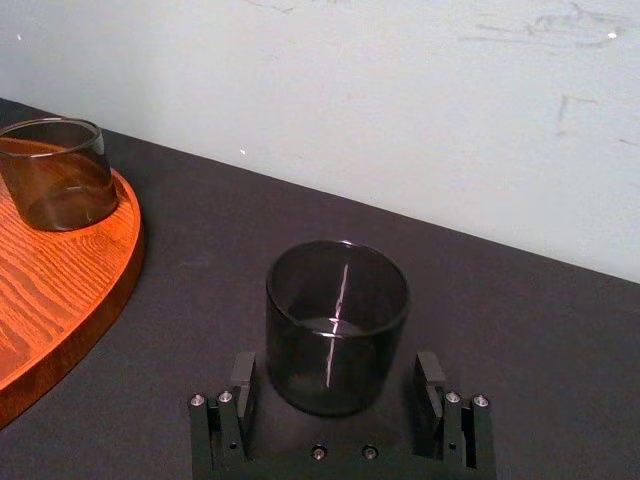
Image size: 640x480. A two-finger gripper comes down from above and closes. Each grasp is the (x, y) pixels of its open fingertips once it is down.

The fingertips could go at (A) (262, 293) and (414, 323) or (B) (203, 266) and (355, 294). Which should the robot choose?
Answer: A

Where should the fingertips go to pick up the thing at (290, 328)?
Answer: [[248, 309], [420, 337]]

